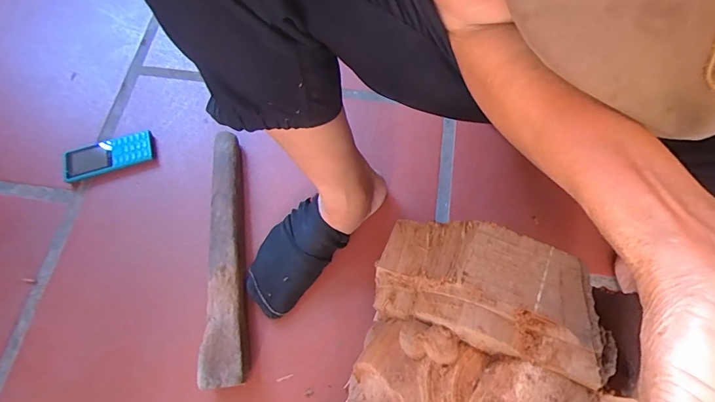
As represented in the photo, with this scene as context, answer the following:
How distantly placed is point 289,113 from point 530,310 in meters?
0.205

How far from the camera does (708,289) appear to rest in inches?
5.96

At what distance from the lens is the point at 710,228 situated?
17.2 centimetres

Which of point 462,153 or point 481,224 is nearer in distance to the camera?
point 481,224

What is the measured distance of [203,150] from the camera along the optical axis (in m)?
0.593

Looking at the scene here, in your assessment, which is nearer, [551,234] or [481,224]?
[481,224]

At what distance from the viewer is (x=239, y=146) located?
22.91 inches

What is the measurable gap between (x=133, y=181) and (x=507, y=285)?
549 mm

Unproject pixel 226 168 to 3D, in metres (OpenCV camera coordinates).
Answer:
(-0.179, -0.044, 0.550)

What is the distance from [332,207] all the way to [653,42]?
332 millimetres

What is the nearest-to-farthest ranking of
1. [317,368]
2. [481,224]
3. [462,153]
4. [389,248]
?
[481,224] → [389,248] → [317,368] → [462,153]

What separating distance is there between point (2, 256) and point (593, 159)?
2.312ft

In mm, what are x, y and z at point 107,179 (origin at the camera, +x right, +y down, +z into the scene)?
(-365, -31, 587)

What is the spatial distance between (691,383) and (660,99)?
14.3 centimetres

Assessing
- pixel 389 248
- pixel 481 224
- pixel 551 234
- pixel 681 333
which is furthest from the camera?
pixel 551 234

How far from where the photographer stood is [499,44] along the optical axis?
26.0 cm

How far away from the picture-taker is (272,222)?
0.552 m

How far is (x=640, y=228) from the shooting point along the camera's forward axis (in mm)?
182

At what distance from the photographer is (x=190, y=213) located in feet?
1.848

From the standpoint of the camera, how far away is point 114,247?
53.9cm

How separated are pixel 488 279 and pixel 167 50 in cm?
67.9

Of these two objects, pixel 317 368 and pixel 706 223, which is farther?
pixel 317 368

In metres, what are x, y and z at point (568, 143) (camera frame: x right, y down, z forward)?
(0.116, -0.032, 0.220)
